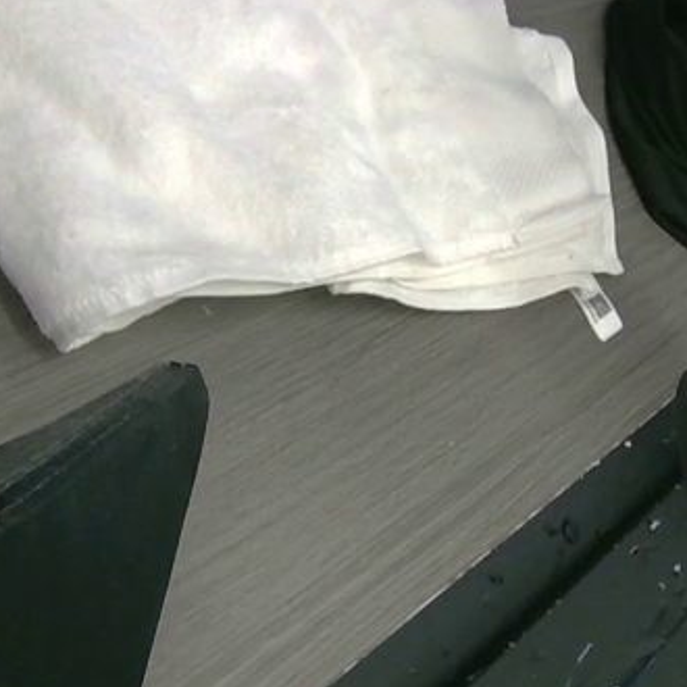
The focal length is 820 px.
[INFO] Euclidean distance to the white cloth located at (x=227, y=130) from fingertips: 27 cm
